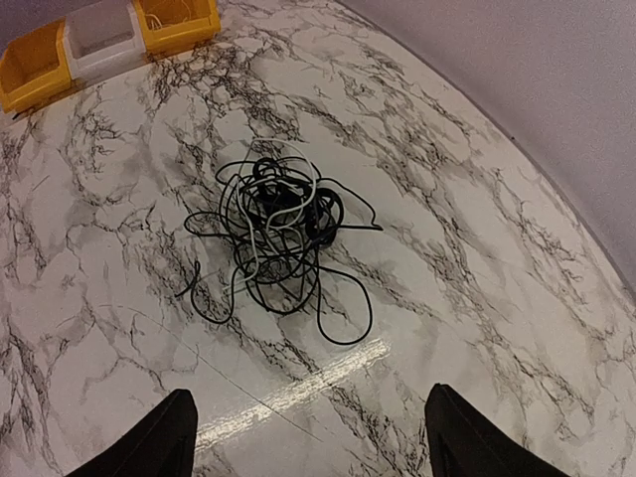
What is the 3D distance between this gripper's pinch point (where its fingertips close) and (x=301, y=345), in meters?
0.166

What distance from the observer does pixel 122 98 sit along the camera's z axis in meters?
0.395

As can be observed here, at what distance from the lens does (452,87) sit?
46.5 cm

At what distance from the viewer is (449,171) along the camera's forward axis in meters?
0.367

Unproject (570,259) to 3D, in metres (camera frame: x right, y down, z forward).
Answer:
(0.305, 0.028, 0.320)

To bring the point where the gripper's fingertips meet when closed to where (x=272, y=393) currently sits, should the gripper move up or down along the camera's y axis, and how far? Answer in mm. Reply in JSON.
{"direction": "down", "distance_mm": 64}

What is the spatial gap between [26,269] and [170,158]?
0.195 meters

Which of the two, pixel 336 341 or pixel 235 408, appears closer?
pixel 235 408

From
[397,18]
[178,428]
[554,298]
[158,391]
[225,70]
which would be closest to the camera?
[178,428]

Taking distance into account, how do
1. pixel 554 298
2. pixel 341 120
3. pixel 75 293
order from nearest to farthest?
1. pixel 75 293
2. pixel 554 298
3. pixel 341 120

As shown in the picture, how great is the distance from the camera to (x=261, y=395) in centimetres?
23.3

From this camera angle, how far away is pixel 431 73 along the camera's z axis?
1.574 feet

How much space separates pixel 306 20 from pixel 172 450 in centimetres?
64.9

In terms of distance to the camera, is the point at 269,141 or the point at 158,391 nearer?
the point at 158,391

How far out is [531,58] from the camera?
1.148 feet

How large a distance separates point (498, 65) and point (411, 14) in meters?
0.193

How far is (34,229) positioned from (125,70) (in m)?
0.283

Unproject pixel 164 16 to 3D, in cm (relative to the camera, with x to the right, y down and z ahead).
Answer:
(-27.5, -41.6, 51.8)

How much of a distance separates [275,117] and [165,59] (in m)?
0.235

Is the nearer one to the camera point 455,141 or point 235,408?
point 235,408

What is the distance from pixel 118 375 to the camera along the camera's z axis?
0.227 m

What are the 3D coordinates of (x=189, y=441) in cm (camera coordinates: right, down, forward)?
(-3.6, 6.2, 8.6)

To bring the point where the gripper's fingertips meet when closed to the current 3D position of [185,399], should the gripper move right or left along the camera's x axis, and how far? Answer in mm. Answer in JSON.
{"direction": "left", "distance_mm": 37}

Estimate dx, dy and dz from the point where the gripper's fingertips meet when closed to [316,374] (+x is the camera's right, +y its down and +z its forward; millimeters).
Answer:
(4, 53, 152)

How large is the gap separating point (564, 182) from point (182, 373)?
0.507 m

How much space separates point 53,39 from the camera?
1.379 feet

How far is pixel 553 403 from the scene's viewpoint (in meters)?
0.236
